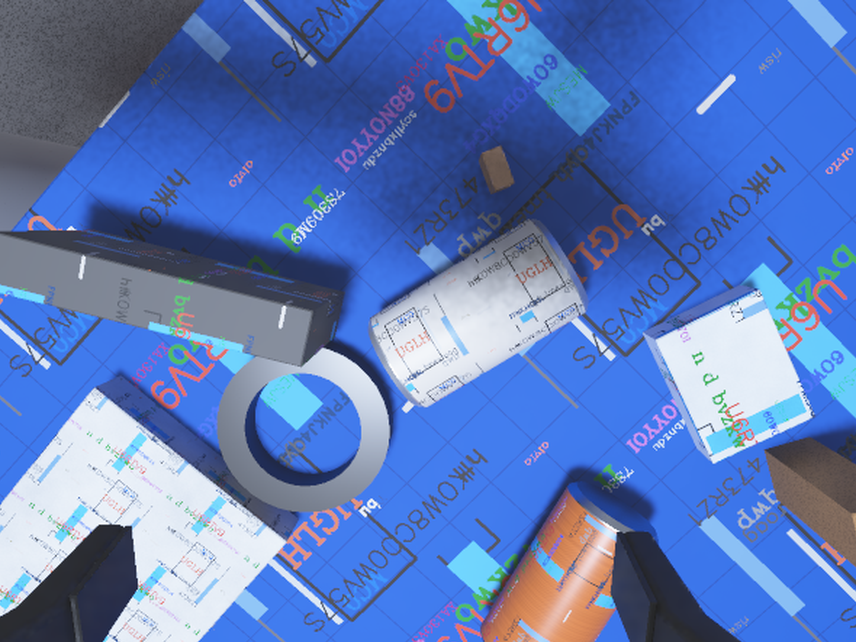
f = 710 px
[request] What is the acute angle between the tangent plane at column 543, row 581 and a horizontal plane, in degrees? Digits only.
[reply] 45
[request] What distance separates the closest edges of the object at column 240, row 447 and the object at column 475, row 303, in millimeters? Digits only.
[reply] 18
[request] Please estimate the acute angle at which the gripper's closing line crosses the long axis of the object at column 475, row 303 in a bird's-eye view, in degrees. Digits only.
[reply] 33
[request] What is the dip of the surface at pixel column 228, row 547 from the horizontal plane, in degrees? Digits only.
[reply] 0
